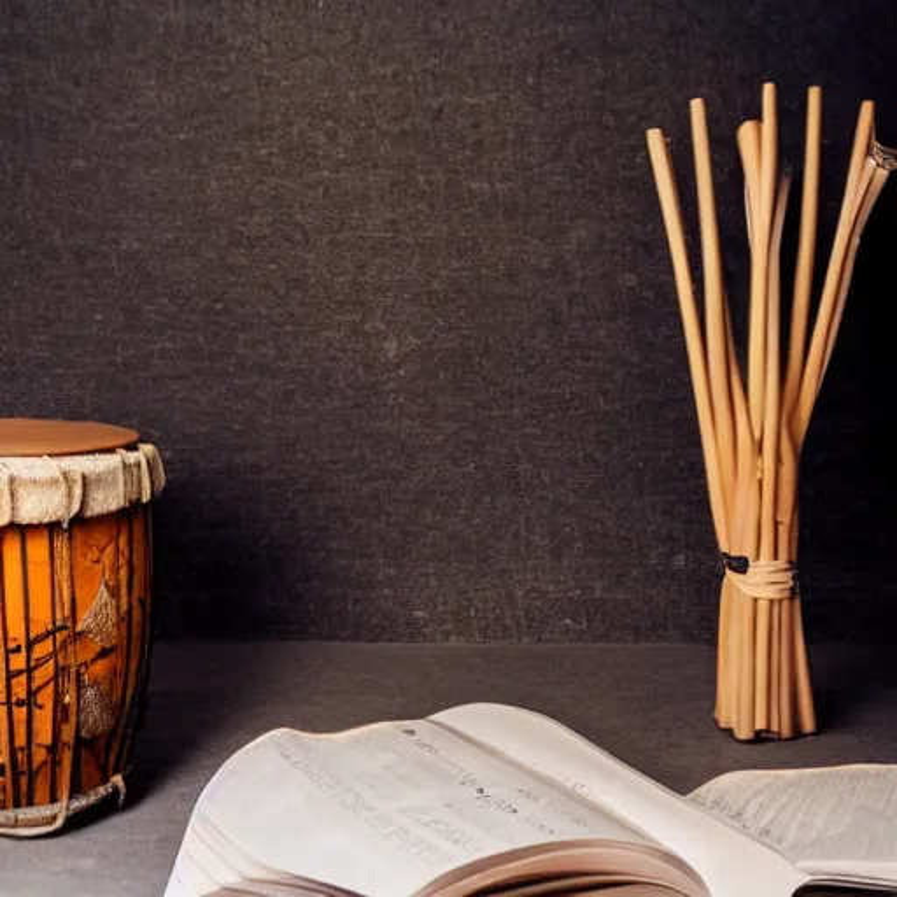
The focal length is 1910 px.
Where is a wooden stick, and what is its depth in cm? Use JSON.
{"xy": [755, 426], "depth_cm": 118.2}
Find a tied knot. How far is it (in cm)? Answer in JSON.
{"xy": [762, 577], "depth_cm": 117.3}
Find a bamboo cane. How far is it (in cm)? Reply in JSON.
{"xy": [769, 400], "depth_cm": 117.0}
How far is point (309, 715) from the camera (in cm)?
125.4
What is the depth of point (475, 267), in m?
1.378
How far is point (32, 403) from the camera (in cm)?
138.3
